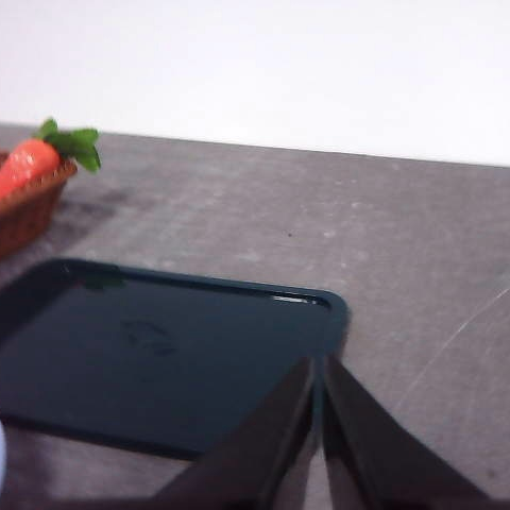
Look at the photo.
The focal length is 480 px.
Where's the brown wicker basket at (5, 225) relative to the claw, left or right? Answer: Left, I think.
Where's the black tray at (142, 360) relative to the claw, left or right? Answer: Left, I think.
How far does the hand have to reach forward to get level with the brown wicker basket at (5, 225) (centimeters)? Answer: Approximately 28.3 centimeters.
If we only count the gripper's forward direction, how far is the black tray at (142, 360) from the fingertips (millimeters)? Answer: 166 millimeters in the pointing direction.
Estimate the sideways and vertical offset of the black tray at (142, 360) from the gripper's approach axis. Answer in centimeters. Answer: Aligning the claw with the black tray at (142, 360) in the tool frame takes 11.4 centimeters left and 10.8 centimeters down.
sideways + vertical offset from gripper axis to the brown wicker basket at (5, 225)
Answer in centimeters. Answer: Move the gripper 26.1 centimeters left and 5.3 centimeters down.
